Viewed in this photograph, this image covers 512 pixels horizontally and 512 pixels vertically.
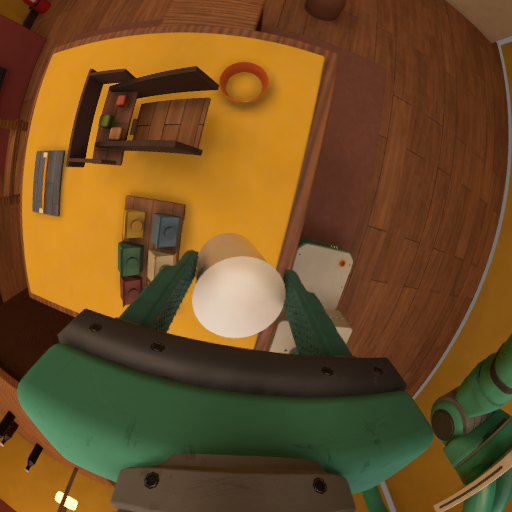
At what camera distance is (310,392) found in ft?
0.197

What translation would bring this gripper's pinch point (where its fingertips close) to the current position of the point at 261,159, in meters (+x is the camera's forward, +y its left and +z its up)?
(0.343, -0.029, 0.264)

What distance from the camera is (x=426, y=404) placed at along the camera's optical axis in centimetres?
192.8

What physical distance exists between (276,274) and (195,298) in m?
0.066

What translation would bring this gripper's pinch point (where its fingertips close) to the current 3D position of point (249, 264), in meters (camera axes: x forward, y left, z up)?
(-0.038, -0.010, 0.009)

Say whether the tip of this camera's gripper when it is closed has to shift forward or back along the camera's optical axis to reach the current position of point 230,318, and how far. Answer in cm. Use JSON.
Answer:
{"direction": "back", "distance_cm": 2.5}

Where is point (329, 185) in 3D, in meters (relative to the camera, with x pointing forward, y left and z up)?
(1.302, -0.451, 0.433)

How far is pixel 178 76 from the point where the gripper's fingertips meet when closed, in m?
0.367

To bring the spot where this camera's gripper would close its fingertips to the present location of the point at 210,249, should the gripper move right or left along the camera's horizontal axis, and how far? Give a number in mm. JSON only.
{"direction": "left", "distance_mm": 28}

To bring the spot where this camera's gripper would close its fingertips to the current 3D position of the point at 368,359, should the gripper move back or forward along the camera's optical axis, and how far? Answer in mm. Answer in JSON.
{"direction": "back", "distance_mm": 127}

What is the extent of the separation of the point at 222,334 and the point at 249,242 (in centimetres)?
9.6

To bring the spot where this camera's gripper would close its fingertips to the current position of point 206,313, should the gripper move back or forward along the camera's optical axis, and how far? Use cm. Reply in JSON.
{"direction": "back", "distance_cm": 3.2}

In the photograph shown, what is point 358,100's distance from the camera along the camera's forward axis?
1.128m

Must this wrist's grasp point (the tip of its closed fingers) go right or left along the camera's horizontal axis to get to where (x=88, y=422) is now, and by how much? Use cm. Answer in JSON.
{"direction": "left", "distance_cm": 2.3}

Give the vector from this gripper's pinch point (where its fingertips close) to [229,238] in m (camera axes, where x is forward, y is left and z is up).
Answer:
(0.015, 0.011, 0.032)

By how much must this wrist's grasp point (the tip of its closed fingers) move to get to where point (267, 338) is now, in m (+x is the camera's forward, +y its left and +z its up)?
(0.536, -0.054, -0.268)

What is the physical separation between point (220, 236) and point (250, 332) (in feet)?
0.336

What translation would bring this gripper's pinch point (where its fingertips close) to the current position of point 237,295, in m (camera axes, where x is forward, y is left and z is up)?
(-0.031, 0.000, -0.016)

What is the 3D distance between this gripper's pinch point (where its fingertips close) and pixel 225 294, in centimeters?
3.8

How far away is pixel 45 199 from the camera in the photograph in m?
0.520
